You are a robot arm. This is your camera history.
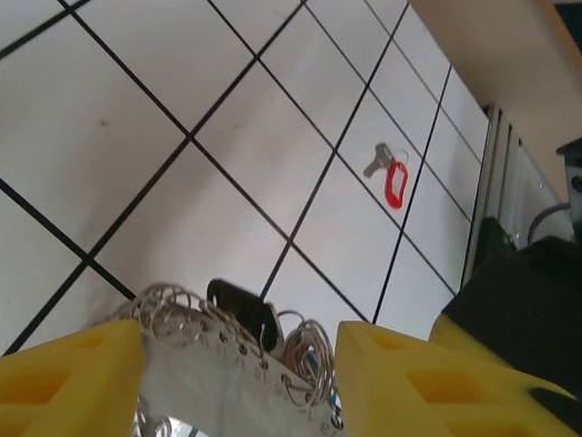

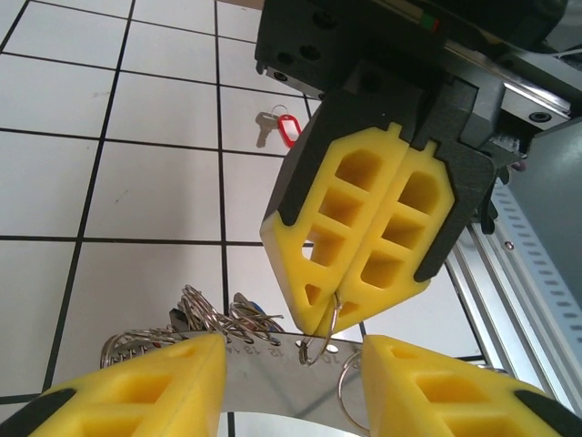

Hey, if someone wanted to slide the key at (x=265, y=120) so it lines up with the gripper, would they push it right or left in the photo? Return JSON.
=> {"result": "right"}
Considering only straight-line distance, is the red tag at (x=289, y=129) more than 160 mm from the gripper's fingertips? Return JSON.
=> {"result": true}
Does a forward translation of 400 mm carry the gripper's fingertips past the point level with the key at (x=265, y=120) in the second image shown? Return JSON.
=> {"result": true}
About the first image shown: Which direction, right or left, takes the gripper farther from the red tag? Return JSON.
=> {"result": "left"}
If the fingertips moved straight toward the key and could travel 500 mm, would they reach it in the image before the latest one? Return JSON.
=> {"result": true}
